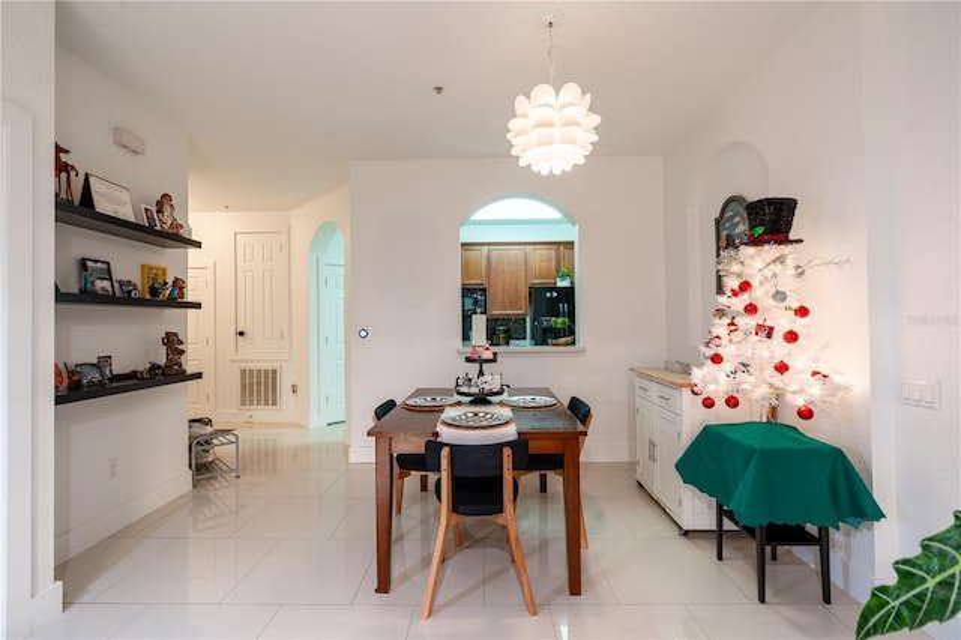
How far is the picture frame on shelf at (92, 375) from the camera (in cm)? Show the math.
Opposite edges: (75, 376), (107, 376)
Actual size ≈ 18.9 cm
Apparent size = 107 − 75 = 32 px
Focal length ≈ 460 px
Depth = focal length × actual size / apparent size = 460 × 18.9 / 32 = 271.7 cm
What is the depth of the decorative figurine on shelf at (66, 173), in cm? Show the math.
Opposite edges: (66, 147), (66, 201)
Actual size ≈ 29.8 cm
Apparent size = 201 − 147 = 54 px
Depth = focal length × actual size / apparent size = 460 × 29.8 / 54 = 253.9 cm
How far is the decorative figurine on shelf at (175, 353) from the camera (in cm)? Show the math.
Opposite edges: (171, 331), (174, 374)
Actual size ≈ 32.7 cm
Apparent size = √((174 − 171)² + (374 − 331)²) = 43 px
Depth = focal length × actual size / apparent size = 460 × 32.7 / 43 = 349.8 cm
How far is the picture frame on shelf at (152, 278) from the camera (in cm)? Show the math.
Opposite edges: (154, 264), (154, 298)
Actual size ≈ 24.0 cm
Apparent size = 298 − 264 = 34 px
Depth = focal length × actual size / apparent size = 460 × 24.0 / 34 = 324.7 cm
